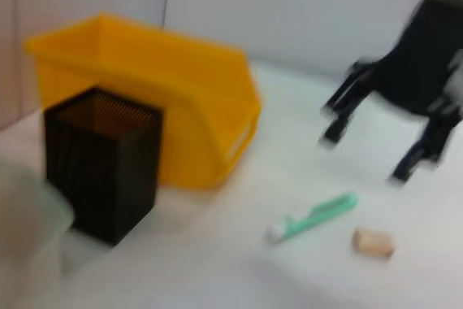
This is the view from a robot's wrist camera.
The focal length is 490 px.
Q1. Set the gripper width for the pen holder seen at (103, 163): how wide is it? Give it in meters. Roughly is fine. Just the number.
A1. 0.10

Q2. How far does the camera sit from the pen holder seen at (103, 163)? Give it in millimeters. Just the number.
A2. 375

